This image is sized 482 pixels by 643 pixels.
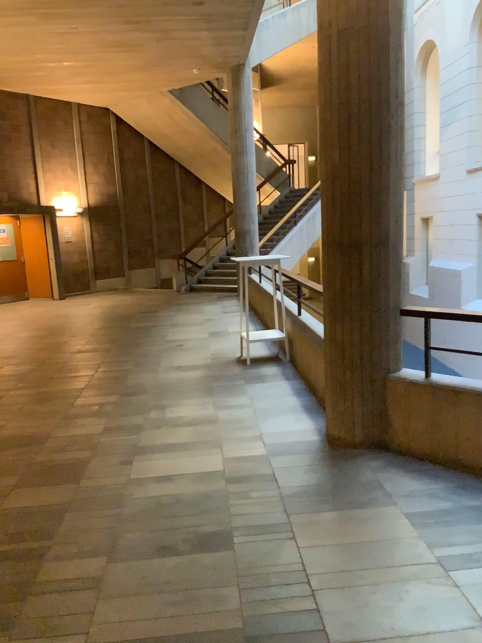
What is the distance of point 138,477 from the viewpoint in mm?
3330

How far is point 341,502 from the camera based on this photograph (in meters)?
2.93

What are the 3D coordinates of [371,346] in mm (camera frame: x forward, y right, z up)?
(3496, 860, -210)

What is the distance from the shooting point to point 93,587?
2.31 metres

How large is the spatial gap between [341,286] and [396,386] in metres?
0.76

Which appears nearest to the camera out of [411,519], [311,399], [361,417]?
[411,519]

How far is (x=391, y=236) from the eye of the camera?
3438mm

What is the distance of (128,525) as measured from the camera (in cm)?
279

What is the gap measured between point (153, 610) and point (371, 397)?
1972 mm

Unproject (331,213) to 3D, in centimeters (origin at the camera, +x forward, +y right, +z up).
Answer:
(350, 60, 66)

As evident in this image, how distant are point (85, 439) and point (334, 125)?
281cm

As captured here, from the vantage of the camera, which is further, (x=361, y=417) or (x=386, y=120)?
(x=361, y=417)

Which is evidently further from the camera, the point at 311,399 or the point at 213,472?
the point at 311,399

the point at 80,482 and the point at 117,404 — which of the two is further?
the point at 117,404

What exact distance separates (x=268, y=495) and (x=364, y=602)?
970 millimetres

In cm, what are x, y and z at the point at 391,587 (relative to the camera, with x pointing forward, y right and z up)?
(223, 63, -114)

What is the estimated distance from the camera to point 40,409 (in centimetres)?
469

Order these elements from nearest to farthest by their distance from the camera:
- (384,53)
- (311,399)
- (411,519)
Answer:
1. (411,519)
2. (384,53)
3. (311,399)

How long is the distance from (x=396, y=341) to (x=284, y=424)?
1.10 metres

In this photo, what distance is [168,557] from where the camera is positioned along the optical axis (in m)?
2.49

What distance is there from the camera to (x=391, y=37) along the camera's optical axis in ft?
10.4

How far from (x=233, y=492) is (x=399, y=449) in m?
1.18

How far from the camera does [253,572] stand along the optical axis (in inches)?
92.8
